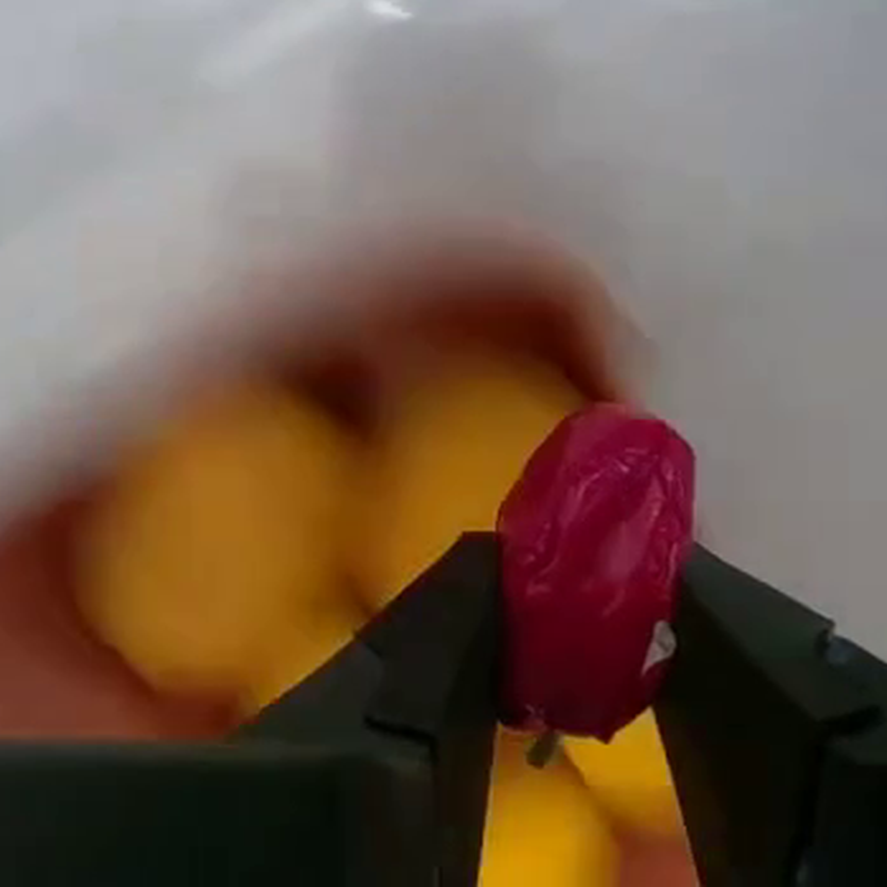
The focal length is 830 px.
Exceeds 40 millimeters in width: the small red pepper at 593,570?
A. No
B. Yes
A

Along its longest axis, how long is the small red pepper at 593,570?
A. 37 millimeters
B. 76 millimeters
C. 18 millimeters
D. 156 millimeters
A

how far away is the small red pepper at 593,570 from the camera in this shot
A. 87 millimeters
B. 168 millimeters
A

